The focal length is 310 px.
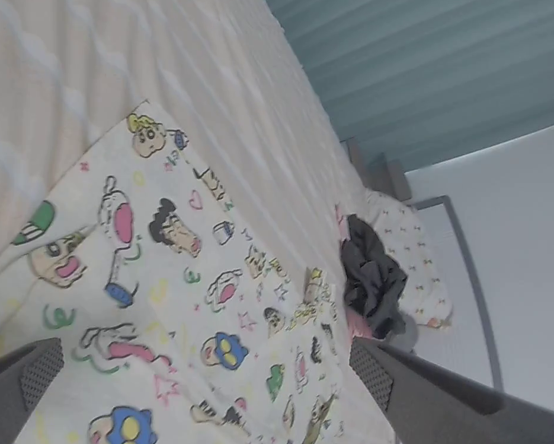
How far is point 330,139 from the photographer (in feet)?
3.881

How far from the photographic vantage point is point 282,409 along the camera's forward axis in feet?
1.193

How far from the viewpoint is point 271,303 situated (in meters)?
0.394

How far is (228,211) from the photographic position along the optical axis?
343mm

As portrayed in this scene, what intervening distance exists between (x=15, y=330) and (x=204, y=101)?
13.17 inches

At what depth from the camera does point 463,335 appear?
1.240 m

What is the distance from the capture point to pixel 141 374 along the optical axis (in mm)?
183

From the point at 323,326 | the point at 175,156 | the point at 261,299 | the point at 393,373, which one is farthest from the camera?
the point at 323,326

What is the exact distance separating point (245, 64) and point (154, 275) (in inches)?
18.34

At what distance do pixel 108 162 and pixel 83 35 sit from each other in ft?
0.400

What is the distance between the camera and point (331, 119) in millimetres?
1717

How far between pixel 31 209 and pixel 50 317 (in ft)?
0.211

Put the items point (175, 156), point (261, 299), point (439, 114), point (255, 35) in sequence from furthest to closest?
point (439, 114)
point (255, 35)
point (261, 299)
point (175, 156)

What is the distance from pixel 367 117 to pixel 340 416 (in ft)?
5.112

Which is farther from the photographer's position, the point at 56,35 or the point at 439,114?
the point at 439,114

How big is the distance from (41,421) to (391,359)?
16.2 centimetres

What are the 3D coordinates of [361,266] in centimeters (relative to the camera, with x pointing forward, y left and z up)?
(80.5, -22.0, -11.6)

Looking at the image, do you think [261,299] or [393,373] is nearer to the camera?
[393,373]

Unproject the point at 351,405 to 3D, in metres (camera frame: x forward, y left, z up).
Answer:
(0.655, -0.182, -0.410)

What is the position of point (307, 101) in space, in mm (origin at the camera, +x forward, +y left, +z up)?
(1017, -113, 407)

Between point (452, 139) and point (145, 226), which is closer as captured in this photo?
point (145, 226)

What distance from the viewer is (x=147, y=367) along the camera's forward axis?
0.624 ft

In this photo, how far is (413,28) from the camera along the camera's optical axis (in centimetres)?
128.1
